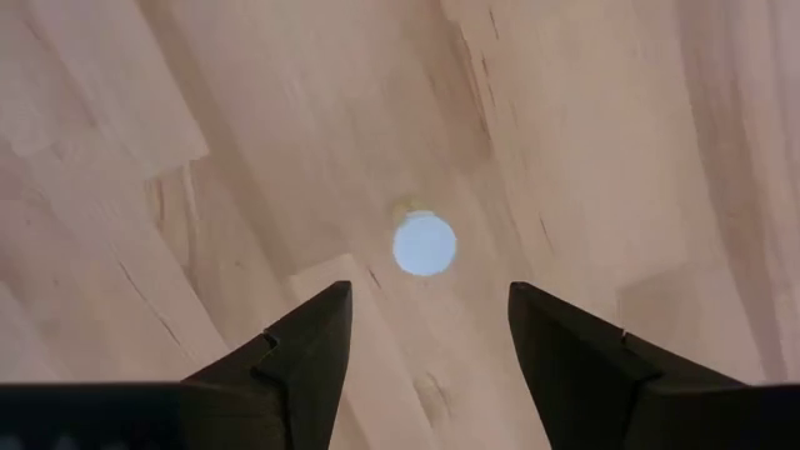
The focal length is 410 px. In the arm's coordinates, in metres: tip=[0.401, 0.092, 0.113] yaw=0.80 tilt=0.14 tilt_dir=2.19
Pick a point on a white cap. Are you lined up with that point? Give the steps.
White cap: at (423, 249)
Going straight down, the gripper lands at: (421, 239)
Offset right in the image ≈ 0.001 m
Offset up in the image ≈ -0.004 m
Image right, in the arm's axes = (cos(yaw), sin(yaw)) = (cos(0.80), sin(0.80)) = (0.697, 0.717)
Image up, in the arm's axes = (-sin(yaw), cos(yaw)) = (-0.717, 0.697)
Move = offset right × image right + offset up × image up = 0.001 × (0.697, 0.717) + (-0.004) × (-0.717, 0.697) = (0.004, -0.002) m
Target = tip + move = (0.401, 0.092) + (0.004, -0.002) = (0.405, 0.090) m
Length of the move = √(0.004² + (-0.002)²) = 0.004 m
Lined up (within 0.02 m)? 0.004 < 0.02, so yes
